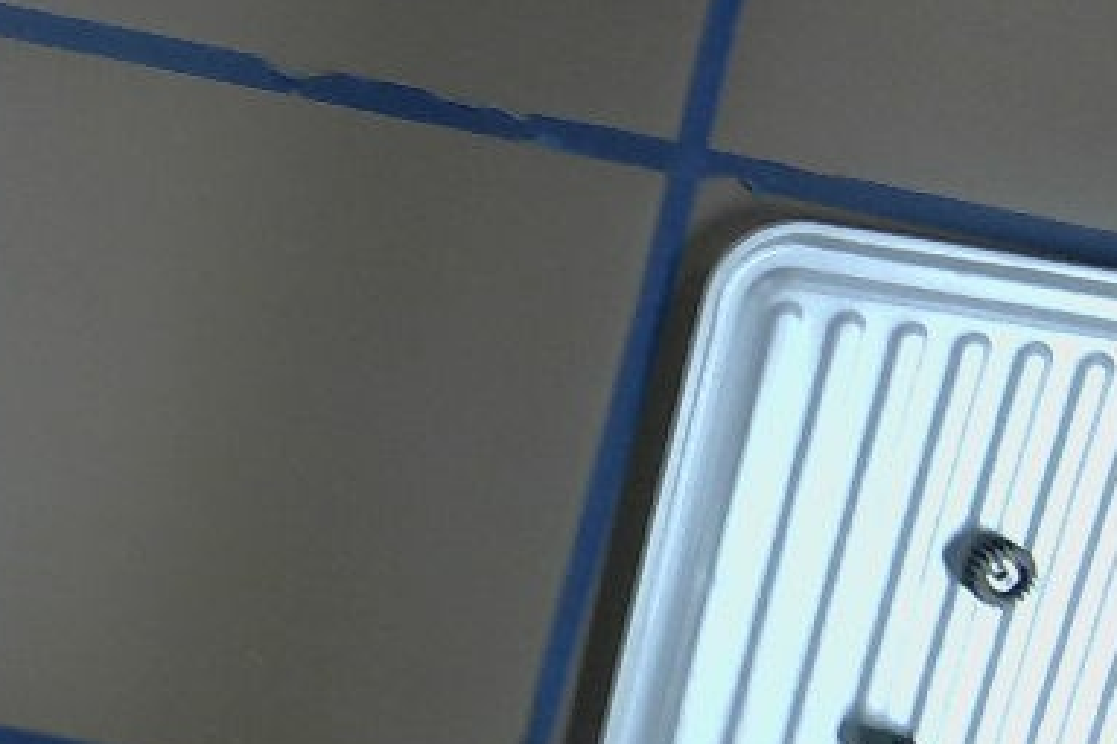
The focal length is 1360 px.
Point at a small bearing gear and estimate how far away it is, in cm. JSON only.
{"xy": [998, 567], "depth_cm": 43.7}
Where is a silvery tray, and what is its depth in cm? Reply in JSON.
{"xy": [730, 701], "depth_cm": 46.0}
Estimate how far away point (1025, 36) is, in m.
0.410
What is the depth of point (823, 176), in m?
0.421
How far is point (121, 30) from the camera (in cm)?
41.6
